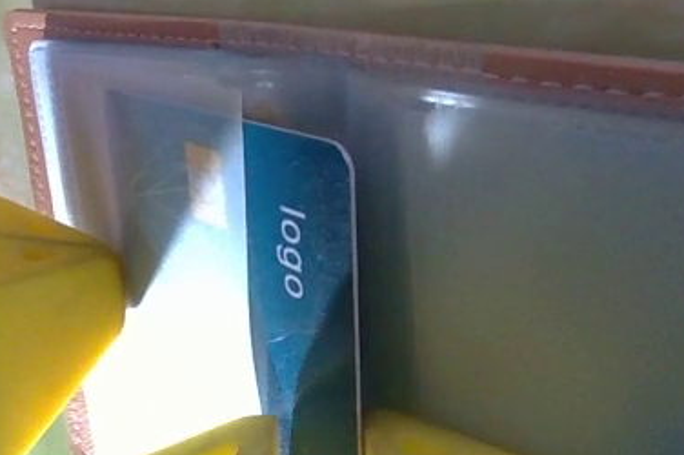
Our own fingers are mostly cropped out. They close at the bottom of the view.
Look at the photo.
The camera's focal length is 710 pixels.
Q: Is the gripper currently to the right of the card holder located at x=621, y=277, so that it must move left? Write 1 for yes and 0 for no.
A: 0
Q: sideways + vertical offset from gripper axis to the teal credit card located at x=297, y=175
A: left by 0.3 centimetres / up by 3.5 centimetres
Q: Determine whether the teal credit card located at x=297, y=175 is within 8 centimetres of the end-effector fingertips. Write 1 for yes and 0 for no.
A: 1
